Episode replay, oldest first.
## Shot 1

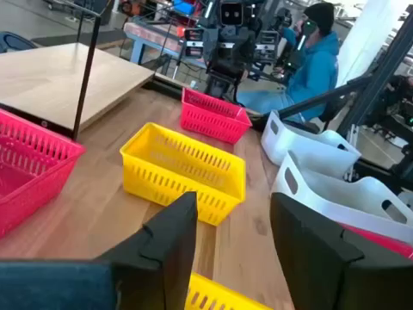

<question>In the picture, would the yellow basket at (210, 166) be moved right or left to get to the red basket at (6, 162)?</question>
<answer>Left</answer>
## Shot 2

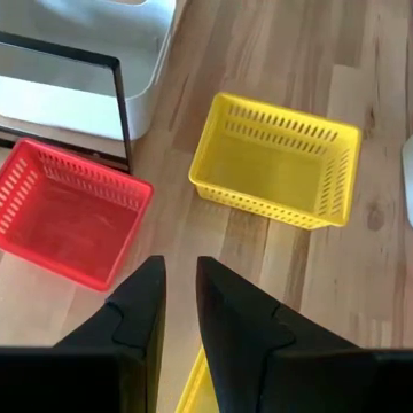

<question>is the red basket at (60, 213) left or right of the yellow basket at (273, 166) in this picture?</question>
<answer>Left</answer>
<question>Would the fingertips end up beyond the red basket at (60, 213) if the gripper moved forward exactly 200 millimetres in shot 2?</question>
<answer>No</answer>
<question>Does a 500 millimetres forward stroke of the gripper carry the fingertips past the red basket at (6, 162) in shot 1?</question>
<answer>Yes</answer>
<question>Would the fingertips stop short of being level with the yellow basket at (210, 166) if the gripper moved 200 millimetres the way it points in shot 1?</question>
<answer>Yes</answer>
